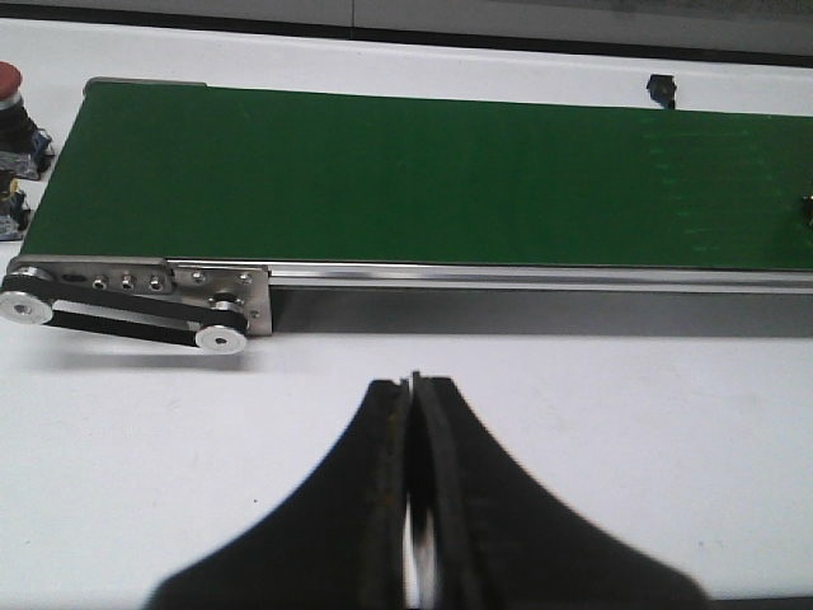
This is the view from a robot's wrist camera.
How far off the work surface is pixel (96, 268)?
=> Its height is 0.067 meters.
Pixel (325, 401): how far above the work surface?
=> Its height is 0.000 meters.
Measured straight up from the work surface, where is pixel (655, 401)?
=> Its height is 0.000 meters.
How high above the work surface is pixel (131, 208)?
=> It's 0.069 meters up.
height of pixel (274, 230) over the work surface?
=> Its height is 0.069 meters.
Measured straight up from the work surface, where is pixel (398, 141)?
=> Its height is 0.070 meters.
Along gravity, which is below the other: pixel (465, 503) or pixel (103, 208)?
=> Pixel (103, 208) is lower.
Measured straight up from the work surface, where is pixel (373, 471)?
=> Its height is 0.257 meters.
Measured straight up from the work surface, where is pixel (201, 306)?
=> Its height is 0.037 meters.
